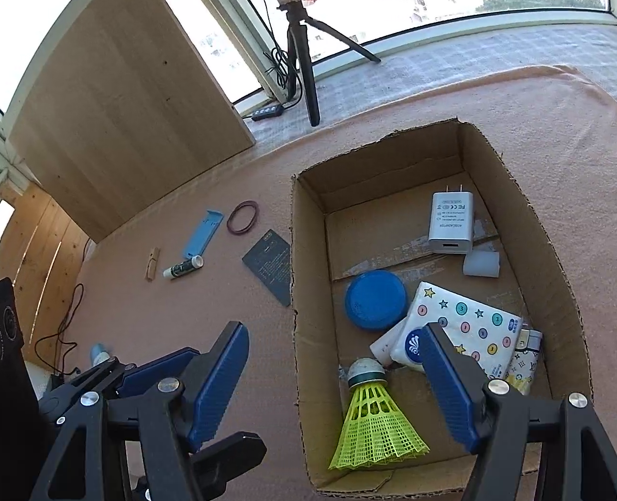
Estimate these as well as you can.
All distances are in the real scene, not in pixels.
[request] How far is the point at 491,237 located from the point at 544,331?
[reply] The direct distance between the point at 491,237 and the point at 544,331 works out to 9.3 centimetres.
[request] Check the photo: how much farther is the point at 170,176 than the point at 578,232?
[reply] From the camera, the point at 170,176 is more distant than the point at 578,232 by 34.4 centimetres.
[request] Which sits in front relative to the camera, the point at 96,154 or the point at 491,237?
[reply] Between the point at 96,154 and the point at 491,237, the lens is nearest to the point at 491,237.
